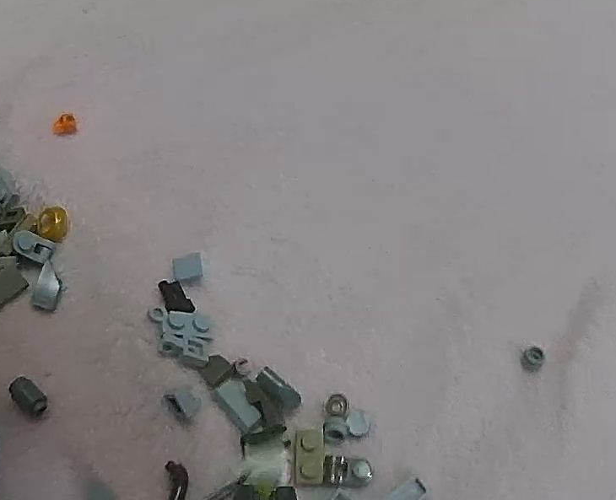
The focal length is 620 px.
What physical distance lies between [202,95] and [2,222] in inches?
3.87

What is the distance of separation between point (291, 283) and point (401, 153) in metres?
0.081

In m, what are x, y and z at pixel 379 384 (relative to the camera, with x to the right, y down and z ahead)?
(0.023, 0.043, 0.197)

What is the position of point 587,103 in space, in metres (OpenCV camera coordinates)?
(0.148, -0.082, 0.306)

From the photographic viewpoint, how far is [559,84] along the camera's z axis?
0.309 meters

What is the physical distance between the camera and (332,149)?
0.820 ft

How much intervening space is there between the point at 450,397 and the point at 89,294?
124 mm

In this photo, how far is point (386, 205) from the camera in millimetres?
238

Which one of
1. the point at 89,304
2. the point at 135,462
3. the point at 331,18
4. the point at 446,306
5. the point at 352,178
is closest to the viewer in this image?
the point at 135,462

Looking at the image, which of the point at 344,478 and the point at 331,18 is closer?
the point at 344,478

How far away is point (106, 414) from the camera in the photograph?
0.177 metres

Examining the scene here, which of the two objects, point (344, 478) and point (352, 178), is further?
point (352, 178)

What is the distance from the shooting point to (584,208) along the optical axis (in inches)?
10.22

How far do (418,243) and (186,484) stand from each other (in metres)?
0.120

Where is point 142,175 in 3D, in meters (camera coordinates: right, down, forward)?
(-0.061, -0.029, 0.228)

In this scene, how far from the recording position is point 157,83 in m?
0.258

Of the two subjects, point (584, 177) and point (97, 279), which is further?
point (584, 177)

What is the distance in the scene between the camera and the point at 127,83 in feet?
0.840

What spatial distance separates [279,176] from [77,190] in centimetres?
7.6

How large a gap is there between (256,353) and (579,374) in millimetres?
118

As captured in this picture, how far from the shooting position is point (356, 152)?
0.251 m

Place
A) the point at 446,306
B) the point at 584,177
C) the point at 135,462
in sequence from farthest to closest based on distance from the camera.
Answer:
the point at 584,177
the point at 446,306
the point at 135,462

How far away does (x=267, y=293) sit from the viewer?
209 mm
